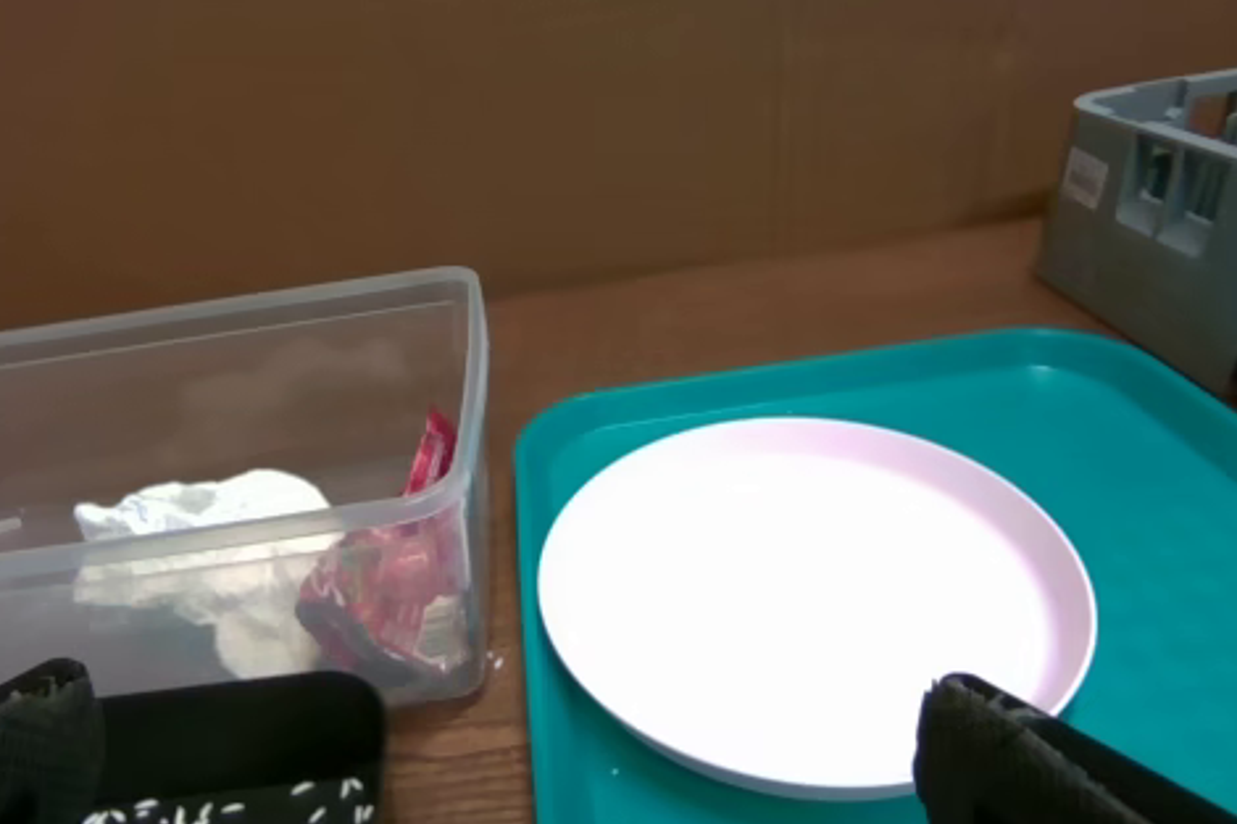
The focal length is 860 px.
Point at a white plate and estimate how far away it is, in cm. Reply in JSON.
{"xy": [801, 562], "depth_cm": 33.1}
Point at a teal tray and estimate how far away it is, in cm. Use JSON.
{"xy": [1204, 519], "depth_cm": 32.4}
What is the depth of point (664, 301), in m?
0.57
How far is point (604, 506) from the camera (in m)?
0.36
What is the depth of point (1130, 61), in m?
0.55
